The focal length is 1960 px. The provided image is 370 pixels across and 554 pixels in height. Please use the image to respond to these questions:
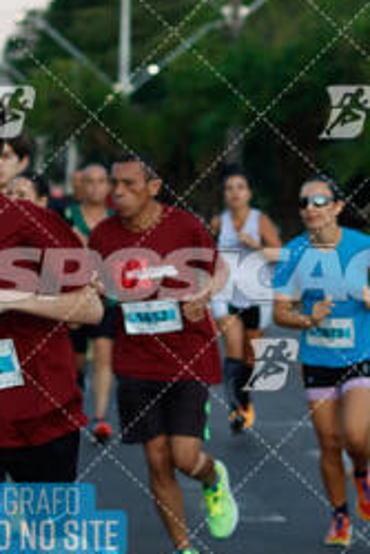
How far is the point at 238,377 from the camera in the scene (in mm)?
14874

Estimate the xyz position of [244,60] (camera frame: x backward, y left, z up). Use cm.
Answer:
(-3942, -121, 436)

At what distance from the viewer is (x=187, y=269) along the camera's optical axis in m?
8.91

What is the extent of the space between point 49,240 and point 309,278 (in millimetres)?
3706

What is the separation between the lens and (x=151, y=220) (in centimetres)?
889

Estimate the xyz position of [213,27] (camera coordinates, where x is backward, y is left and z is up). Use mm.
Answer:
(-44959, -668, 5751)

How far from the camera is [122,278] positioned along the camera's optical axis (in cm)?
884

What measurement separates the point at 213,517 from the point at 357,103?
925 inches

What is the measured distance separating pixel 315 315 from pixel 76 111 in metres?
47.9

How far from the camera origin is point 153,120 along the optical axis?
46820mm

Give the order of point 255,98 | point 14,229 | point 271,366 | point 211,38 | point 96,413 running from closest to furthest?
point 14,229
point 96,413
point 271,366
point 255,98
point 211,38

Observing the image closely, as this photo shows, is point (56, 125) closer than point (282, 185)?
No

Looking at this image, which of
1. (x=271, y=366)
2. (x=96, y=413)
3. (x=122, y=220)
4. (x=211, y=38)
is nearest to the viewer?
(x=122, y=220)

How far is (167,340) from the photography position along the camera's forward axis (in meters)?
8.90

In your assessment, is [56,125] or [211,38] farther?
[56,125]

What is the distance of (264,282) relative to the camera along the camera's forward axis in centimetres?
1495

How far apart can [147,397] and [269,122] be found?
101ft

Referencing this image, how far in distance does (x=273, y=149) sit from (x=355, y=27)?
5.16m

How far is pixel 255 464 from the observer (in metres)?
12.8

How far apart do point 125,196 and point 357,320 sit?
1.60m

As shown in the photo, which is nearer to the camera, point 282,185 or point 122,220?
point 122,220

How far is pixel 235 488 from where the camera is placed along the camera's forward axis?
11.7 meters

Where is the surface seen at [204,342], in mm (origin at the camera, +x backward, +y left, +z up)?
(-8937, -91, -296)
